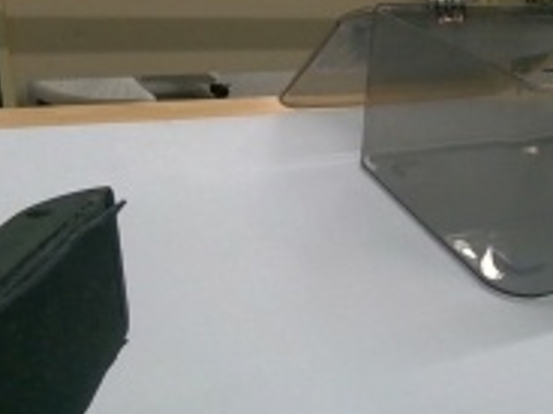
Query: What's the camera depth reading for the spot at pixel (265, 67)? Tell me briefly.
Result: It's about 156.1 cm away.
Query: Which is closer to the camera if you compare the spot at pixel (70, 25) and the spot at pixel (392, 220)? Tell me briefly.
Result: The spot at pixel (392, 220).
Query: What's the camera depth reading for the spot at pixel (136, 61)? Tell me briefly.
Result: 146.0 cm, roughly.
